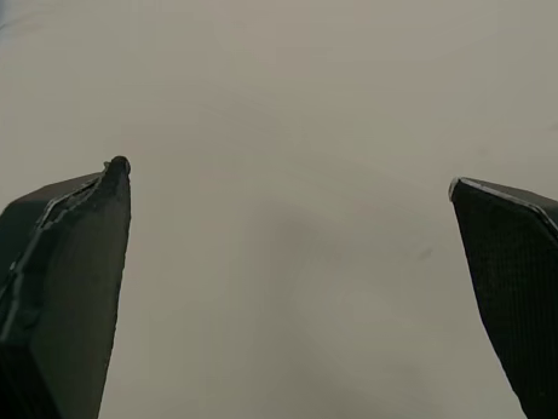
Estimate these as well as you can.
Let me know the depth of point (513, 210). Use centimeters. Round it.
8
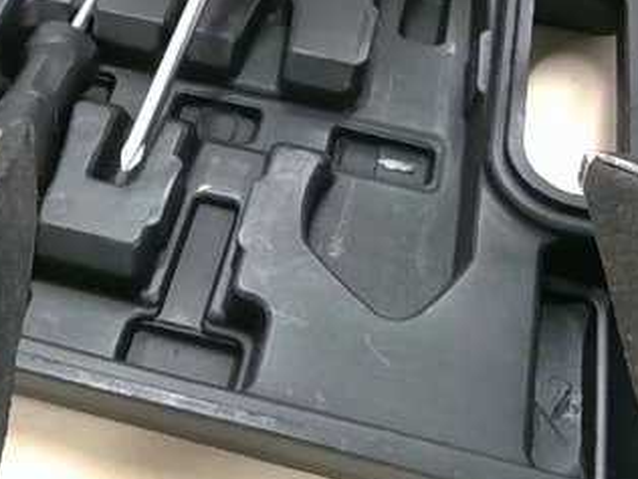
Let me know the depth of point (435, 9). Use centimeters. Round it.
25
